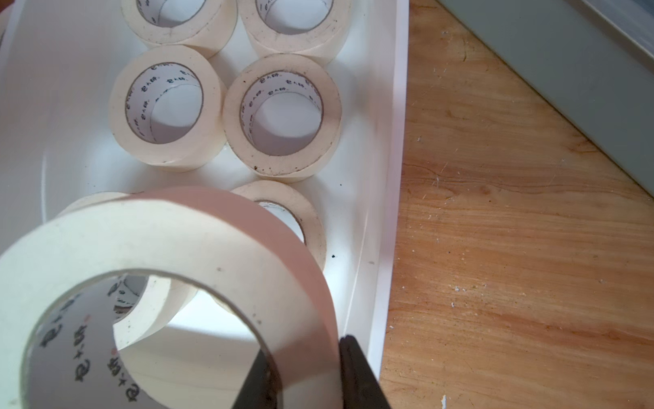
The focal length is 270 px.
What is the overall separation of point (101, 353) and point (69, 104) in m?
0.289

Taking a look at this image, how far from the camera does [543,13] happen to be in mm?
226

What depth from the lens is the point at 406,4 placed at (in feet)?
0.684

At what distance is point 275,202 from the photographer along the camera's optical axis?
246mm

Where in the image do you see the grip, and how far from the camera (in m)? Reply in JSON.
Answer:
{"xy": [306, 351], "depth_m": 0.073}

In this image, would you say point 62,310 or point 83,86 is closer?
point 62,310

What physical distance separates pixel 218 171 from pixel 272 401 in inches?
9.90

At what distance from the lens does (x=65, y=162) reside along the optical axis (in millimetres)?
264

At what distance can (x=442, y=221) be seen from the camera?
0.933 feet

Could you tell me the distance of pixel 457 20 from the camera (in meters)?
0.311

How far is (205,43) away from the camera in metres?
0.282

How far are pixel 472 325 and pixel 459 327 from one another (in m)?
0.012

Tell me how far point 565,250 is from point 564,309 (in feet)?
0.170

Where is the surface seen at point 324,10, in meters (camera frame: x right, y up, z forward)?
(-0.004, 0.210, 0.309)

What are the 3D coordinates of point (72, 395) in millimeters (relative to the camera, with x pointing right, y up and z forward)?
(-86, -60, 88)

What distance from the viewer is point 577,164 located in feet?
0.954

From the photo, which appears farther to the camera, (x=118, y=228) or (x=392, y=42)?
(x=392, y=42)

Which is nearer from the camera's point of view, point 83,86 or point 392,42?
point 392,42
